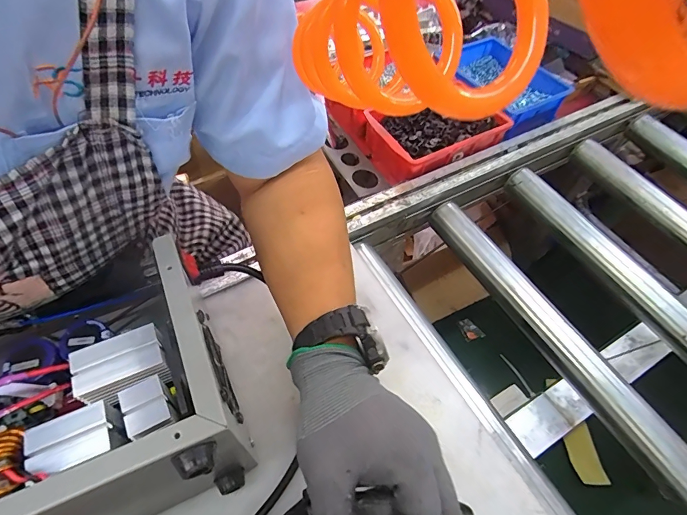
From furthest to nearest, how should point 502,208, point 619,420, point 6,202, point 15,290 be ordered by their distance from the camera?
point 502,208, point 619,420, point 15,290, point 6,202

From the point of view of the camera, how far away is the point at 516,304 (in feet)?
1.689

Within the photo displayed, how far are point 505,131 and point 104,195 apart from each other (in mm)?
548

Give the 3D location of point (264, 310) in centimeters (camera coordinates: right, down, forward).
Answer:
(-8.9, 6.0, 46.0)

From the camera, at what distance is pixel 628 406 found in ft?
1.437

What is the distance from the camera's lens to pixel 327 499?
24.0cm

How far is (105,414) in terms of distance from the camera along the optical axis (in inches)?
9.96

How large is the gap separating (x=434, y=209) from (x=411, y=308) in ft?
0.571

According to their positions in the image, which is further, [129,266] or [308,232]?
[129,266]

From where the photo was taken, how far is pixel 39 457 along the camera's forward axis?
0.241 m

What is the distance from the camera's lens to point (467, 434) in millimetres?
395

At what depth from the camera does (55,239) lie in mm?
274

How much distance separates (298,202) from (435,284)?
2.369ft

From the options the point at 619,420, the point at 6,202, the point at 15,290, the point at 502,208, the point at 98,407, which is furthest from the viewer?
the point at 502,208

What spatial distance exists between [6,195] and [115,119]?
0.070 meters

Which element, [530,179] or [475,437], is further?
[530,179]

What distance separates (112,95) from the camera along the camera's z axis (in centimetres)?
22.8

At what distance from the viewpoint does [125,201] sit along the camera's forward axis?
0.981ft

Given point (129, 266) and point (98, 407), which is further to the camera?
point (129, 266)

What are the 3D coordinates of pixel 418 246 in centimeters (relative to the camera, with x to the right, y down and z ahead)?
(21.5, -3.0, 116.6)

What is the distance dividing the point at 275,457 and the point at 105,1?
14.25 inches

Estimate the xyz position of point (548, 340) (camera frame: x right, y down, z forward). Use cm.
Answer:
(24.7, 10.0, 49.0)

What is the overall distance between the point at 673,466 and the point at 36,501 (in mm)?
540
